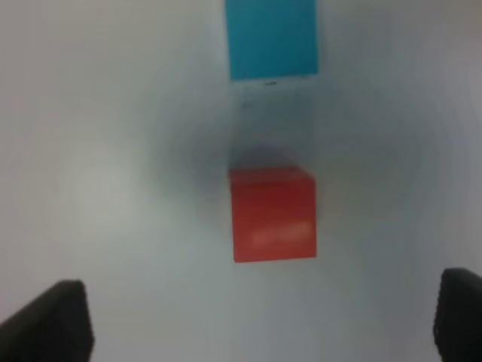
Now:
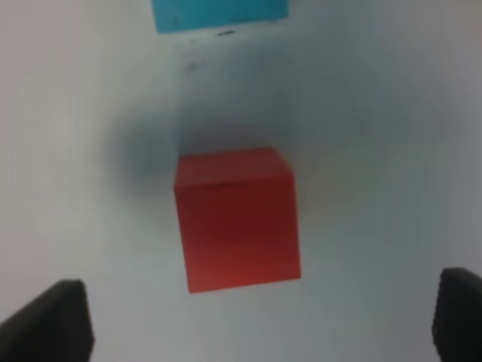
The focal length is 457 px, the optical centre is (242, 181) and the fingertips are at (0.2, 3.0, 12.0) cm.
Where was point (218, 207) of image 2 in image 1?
[261, 199]
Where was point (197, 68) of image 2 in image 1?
[249, 108]
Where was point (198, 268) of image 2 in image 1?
[242, 243]
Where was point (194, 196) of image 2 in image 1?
[245, 191]
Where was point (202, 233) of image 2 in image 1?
[248, 217]
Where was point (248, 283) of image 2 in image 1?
[278, 257]
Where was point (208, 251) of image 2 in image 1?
[251, 231]
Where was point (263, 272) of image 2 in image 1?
[289, 250]
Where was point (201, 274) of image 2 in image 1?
[244, 248]
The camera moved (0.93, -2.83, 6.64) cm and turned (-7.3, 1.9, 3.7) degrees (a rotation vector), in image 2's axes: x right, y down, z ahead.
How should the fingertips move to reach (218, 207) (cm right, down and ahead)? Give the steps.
In image 1: (261, 199)
Lens distortion: small
Without the rotation = (261, 199) rotated by (7.3, -1.9, -3.7) degrees = (245, 140)
Shift in y = 140 - 207 = -67 px
Pixels from centre = 140 - 181 = -41 px
Depth = (focal length * move down - pixels from centre * move ahead) / shift = (457 * (-2.83) - (-41) * 6.64) / (-67) = (-1293.31 - (-272.24)) / (-67) = -1021.07 / (-67) = 15.2 cm
Right of the camera = (x - centre x) * depth / focal length = (218 - 242) * 15.2 / 457 = -0.8 cm
Down from the camera = (y - centre y) * depth / focal length = (207 - 181) * 15.2 / 457 = 0.9 cm
From the fingertips = (right, down, depth) - fingertips = (-0.8, 0.9, 15.2) - (0.2, 3.0, 12.0) = (-1.0, -2.1, 3.2) cm
Between the fingers? no
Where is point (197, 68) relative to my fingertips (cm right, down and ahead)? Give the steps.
In image 1: (249, 108)
Lens distortion: small
Without the rotation = (249, 108) rotated by (7.3, -1.9, -3.7) degrees = (227, 47)
Shift in x = 227 - 197 = 30 px
Pixels from centre = 227 - 242 = -15 px
Depth = (focal length * move right - pixels from centre * move ahead) / shift = (457 * 0.93 - (-15) * 6.64) / 30 = (425.01 - (-99.6)) / 30 = 524.61 / 30 = 17.5 cm
Right of the camera = (x - centre x) * depth / focal length = (197 - 242) * 17.5 / 457 = -1.7 cm
Down from the camera = (y - centre y) * depth / focal length = (68 - 181) * 17.5 / 457 = -4.3 cm
From the fingertips = (right, down, depth) - fingertips = (-1.7, -4.3, 17.5) - (0.2, 3.0, 12.0) = (-1.9, -7.3, 5.5) cm
Between the fingers? no
